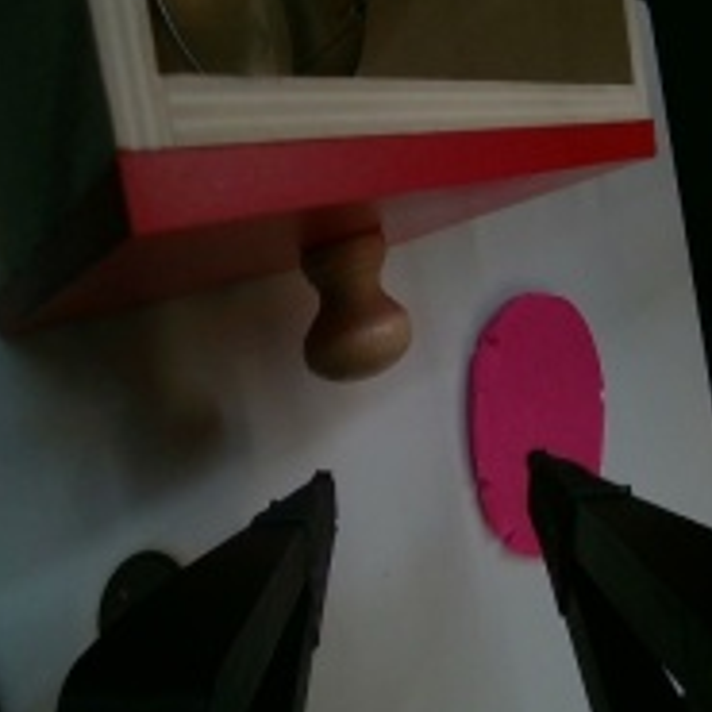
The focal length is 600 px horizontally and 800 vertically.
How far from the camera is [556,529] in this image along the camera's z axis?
0.399 feet

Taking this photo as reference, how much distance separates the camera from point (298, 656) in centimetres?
11.6

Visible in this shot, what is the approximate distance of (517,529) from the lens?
0.228m

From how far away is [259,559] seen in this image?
4.01 inches

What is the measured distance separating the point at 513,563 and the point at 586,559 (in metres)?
0.132

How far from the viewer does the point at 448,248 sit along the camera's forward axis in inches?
8.88

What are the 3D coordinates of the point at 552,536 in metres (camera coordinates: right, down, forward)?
(0.042, 0.029, 0.124)

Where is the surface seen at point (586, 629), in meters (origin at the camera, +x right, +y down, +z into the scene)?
(0.045, 0.040, 0.111)

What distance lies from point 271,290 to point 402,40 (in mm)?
68

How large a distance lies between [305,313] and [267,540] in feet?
0.286

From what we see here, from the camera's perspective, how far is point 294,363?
18.6cm

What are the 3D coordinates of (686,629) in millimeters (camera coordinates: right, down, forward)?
(43, 27, 73)

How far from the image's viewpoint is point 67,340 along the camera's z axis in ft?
0.498

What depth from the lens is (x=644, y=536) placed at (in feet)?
0.306

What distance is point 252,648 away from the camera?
0.281 feet
